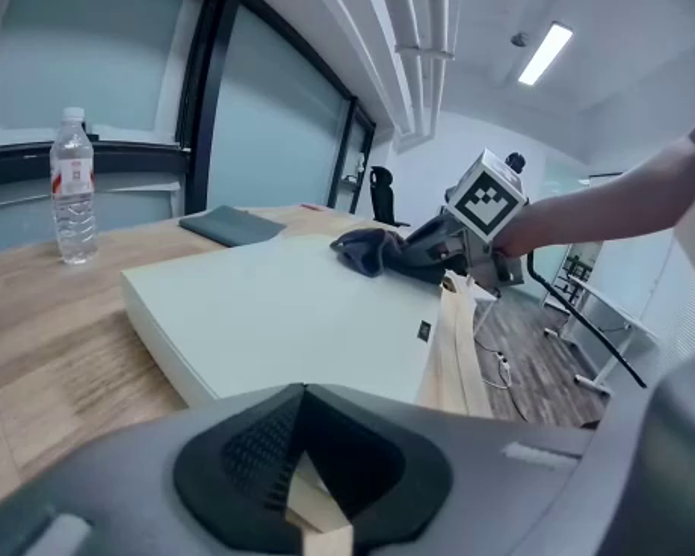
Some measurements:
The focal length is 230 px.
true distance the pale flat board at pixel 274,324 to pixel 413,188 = 401.8 centimeters
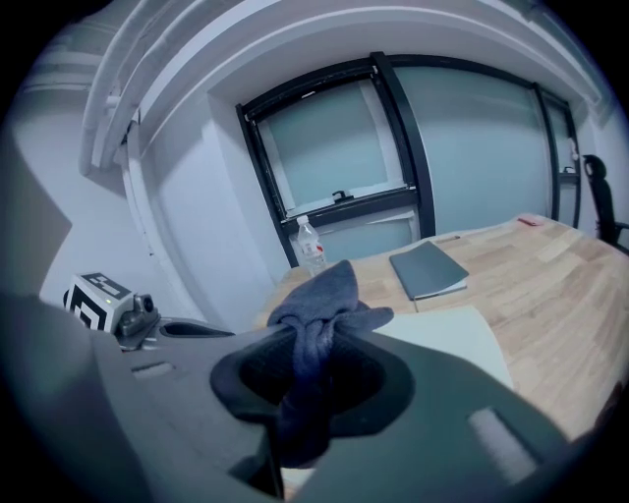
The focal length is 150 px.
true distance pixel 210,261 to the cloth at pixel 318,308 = 106.7 centimeters
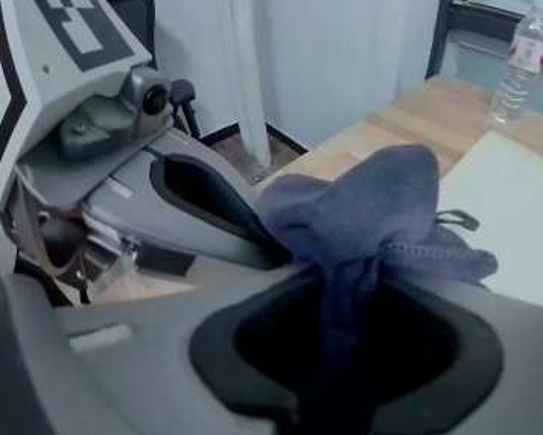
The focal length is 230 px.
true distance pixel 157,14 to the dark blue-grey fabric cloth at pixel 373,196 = 140.8 centimeters
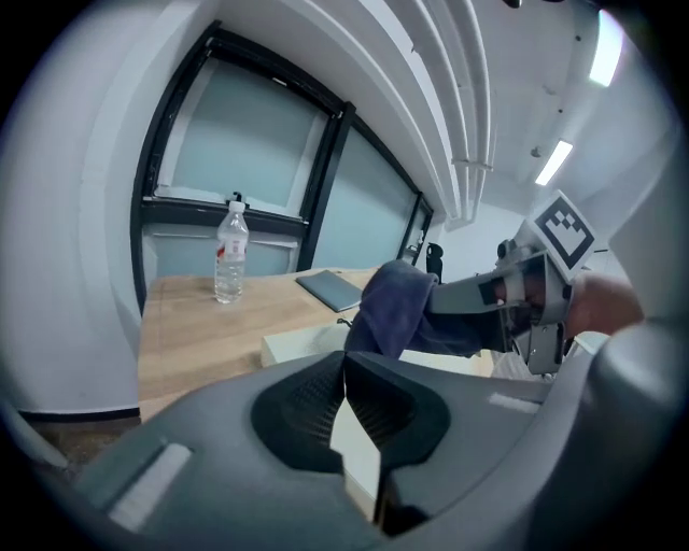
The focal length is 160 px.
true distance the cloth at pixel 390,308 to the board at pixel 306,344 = 13.6 centimeters
